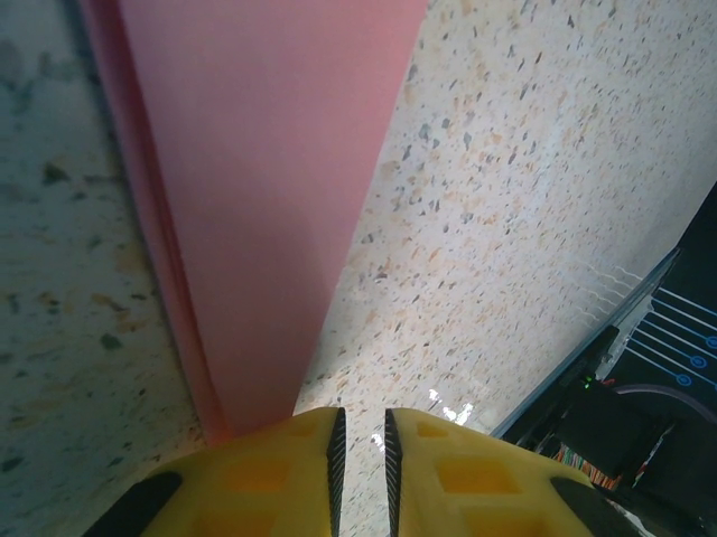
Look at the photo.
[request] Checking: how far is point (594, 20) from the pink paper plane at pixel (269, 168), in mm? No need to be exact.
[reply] About 91 mm
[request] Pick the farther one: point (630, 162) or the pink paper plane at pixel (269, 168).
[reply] Point (630, 162)
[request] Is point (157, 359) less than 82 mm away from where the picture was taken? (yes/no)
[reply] Yes
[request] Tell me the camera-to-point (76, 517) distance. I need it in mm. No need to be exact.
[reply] About 66 mm
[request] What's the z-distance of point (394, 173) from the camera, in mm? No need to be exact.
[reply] About 78 mm
